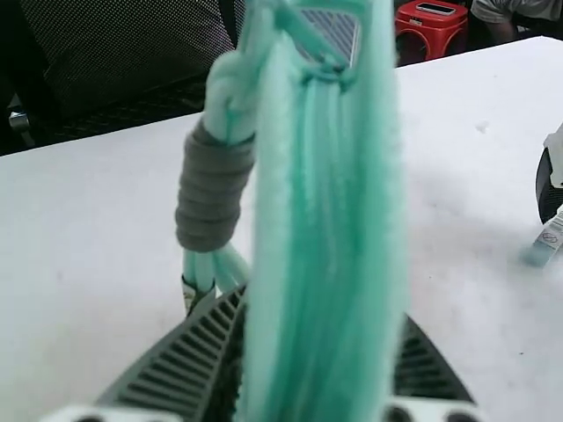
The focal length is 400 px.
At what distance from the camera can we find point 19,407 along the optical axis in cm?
23.1

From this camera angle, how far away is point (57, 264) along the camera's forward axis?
312 millimetres

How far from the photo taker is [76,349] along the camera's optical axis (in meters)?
0.26

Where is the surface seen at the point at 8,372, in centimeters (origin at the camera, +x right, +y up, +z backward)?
(-17.0, -10.1, -24.7)

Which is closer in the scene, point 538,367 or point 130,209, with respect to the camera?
point 538,367

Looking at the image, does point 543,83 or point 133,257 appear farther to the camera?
point 543,83

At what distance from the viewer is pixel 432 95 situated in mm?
477

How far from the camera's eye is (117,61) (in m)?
0.58

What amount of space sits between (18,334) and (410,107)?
429 mm

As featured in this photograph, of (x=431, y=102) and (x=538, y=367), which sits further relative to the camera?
(x=431, y=102)

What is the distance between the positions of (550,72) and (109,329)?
0.57 m

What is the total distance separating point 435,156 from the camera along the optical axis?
0.39 m

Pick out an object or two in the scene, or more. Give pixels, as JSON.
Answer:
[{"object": "grey band", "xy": [211, 193]}]

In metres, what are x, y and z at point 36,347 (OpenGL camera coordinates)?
(-0.159, -0.089, -0.259)

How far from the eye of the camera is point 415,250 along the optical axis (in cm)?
30.3

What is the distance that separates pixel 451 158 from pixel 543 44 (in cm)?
32.6

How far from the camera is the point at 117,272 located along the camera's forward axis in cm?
30.1

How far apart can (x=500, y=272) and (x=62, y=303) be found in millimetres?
312
